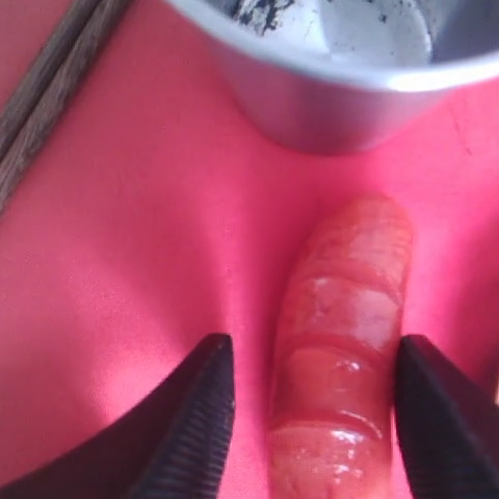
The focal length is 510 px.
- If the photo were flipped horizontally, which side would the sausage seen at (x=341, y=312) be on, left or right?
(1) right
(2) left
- (2) left
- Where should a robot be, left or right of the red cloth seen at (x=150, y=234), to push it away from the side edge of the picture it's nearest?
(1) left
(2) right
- (1) left
